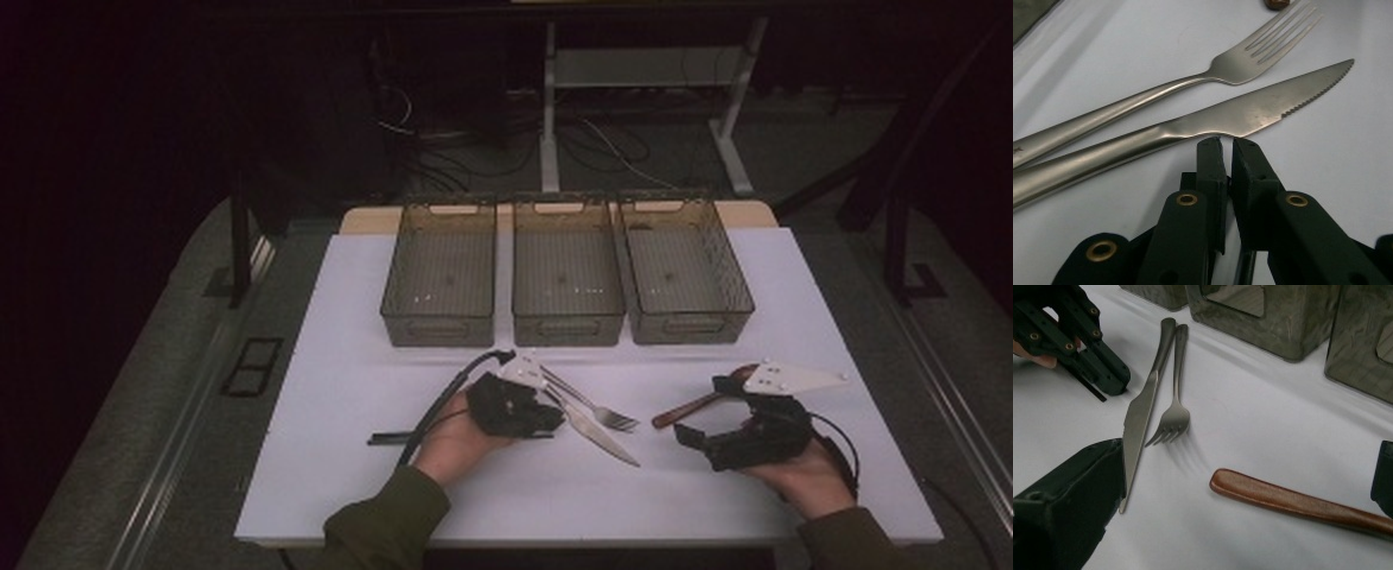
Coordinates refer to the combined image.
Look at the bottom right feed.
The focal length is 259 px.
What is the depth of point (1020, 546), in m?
0.05
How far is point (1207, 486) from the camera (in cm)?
15.8
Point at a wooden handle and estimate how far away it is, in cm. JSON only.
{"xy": [1303, 504], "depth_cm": 13.8}
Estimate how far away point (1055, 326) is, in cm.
20.1
